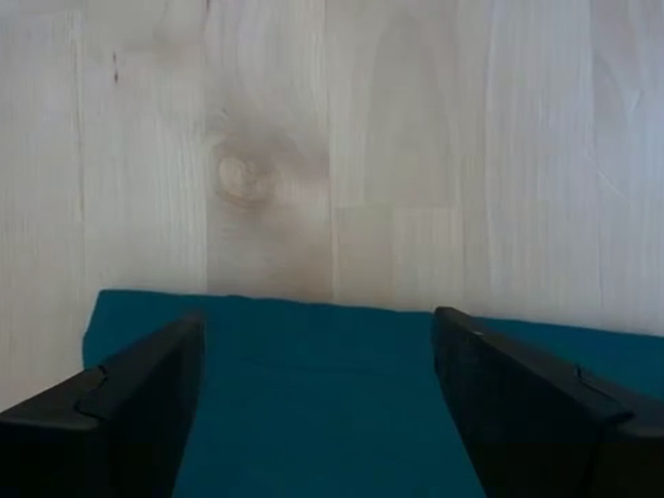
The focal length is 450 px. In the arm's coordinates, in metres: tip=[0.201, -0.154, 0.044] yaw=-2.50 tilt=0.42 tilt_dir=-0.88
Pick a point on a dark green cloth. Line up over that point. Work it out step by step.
Dark green cloth: pixel (303, 401)
Spot straight below the gripper: (300, 318)
Offset right in the image ≈ 0.000 m
Offset up in the image ≈ -0.028 m
Image right, in the arm's axes = (cos(yaw), sin(yaw)) = (cos(-2.50), sin(-2.50)) = (-0.801, -0.598)
Image up, in the arm's axes = (-sin(yaw), cos(yaw)) = (0.598, -0.801)
Move = offset right * image right + offset up * image up = 0.000 * (-0.801, -0.598) + (-0.028) * (0.598, -0.801) = (-0.017, 0.022) m
Goal = tip + move = (0.201, -0.154) + (-0.017, 0.022) = (0.184, -0.132) m
Length of the move = sqrt((-0.017)^2 + 0.022^2) = 0.028 m
Lined up before the move (within 0.02 m)? 0.028 >= 0.02, so no
